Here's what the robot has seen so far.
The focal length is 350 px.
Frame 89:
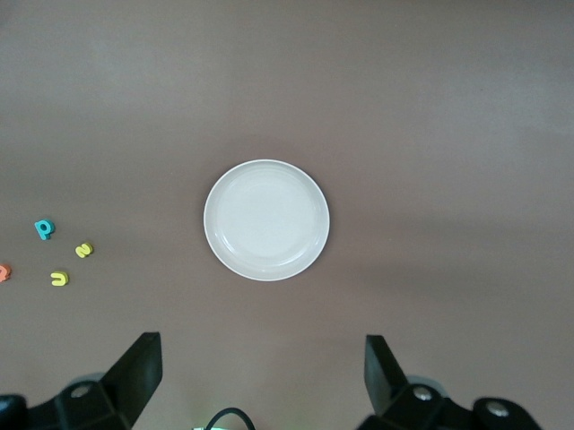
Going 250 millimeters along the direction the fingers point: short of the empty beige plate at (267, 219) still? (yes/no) Yes
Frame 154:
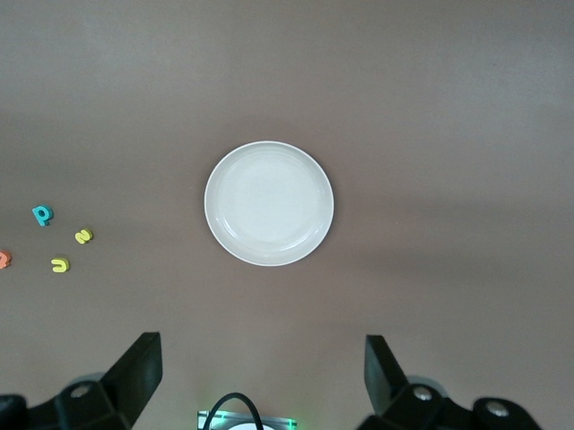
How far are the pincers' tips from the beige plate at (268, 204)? 396 millimeters
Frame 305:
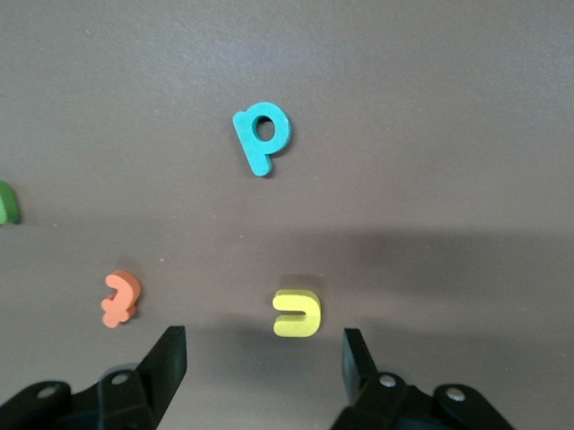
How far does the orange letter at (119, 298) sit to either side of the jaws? Left 81 millimeters
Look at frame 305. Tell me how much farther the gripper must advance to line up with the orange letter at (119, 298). 25 millimeters
